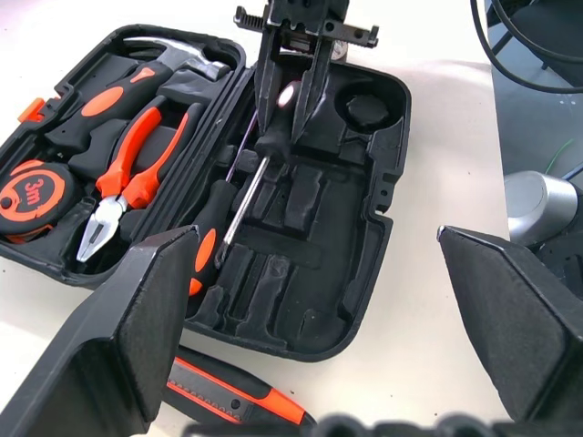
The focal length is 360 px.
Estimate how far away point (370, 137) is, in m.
0.284
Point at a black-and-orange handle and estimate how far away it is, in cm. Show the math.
Position in the image: (126, 96)
Edges: (58, 147), (168, 66)
Size in pixels = √((168 - 58)² + (147 - 66)²) = 137 px
Physical size ≈ 11.4 cm
Depth = focal length × physical size / size in pixels = 360 × 11.4 / 137 = 30.0 cm
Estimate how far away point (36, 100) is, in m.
0.304
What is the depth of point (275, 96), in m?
0.269
